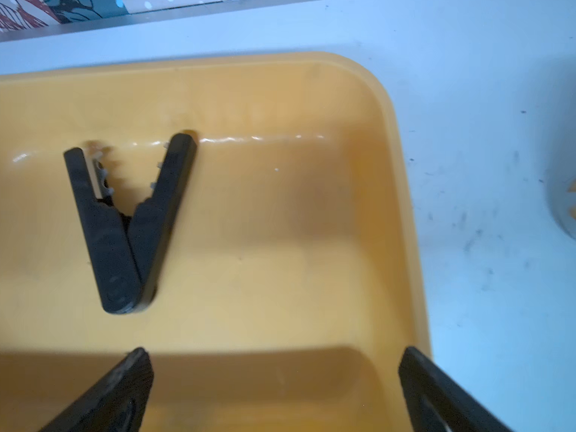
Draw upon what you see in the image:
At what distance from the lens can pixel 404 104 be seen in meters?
0.24

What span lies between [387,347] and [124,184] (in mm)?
244

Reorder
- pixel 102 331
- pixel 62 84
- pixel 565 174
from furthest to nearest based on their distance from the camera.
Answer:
pixel 565 174 → pixel 102 331 → pixel 62 84

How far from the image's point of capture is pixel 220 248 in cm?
21.0

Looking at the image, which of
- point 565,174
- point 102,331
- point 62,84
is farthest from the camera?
point 565,174

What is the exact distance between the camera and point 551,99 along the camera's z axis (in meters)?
0.24

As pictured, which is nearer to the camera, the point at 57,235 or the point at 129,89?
the point at 129,89

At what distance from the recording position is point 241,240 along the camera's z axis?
21.1 cm

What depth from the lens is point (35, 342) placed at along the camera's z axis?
0.640 ft

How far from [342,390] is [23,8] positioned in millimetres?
504

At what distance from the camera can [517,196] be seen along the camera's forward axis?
0.22m

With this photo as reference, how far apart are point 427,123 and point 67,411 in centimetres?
28.5

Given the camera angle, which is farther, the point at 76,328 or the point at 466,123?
the point at 466,123

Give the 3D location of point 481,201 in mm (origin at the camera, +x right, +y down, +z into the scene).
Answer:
(162, -11, 221)

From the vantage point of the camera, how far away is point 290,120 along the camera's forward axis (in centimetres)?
21.4

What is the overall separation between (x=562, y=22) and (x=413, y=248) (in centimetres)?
30.2

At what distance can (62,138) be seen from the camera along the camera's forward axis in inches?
8.68

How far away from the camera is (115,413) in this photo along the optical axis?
7.4 cm

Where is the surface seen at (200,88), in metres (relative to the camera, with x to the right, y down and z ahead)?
(-0.066, -0.088, 0.185)

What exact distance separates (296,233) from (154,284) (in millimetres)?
119

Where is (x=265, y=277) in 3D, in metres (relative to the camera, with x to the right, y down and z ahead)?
(-0.019, 0.047, 0.205)

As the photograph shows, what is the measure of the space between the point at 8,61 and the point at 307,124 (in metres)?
0.34

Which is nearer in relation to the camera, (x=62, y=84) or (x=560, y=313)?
(x=62, y=84)
